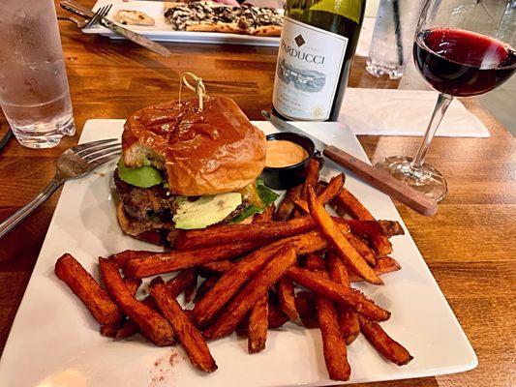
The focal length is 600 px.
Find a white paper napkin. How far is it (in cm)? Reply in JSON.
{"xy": [405, 113], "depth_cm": 59.0}
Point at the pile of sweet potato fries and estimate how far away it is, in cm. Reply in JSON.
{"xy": [256, 279], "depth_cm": 35.3}
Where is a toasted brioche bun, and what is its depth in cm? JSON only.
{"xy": [197, 145], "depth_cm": 38.4}
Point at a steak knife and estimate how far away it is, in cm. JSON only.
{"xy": [364, 170], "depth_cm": 45.5}
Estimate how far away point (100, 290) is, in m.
0.348
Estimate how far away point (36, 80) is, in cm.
46.4
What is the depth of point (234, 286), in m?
0.353
